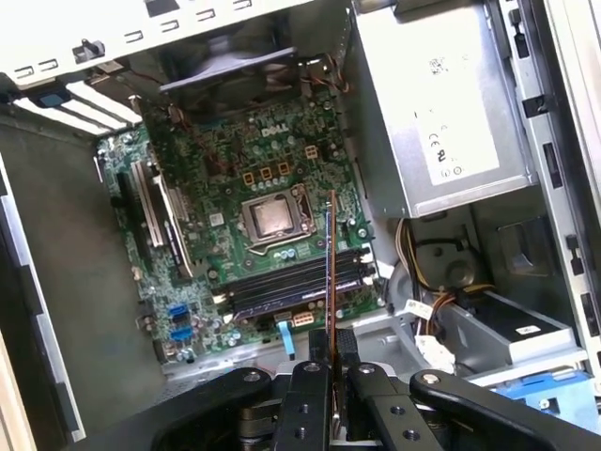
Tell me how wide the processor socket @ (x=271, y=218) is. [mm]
Approx. 68 millimetres
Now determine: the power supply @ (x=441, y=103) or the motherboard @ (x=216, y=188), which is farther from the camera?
The motherboard
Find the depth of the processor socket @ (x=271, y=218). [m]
Approx. 0.371 metres
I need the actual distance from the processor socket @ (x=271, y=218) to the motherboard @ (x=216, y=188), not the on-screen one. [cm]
Approx. 6.5 centimetres
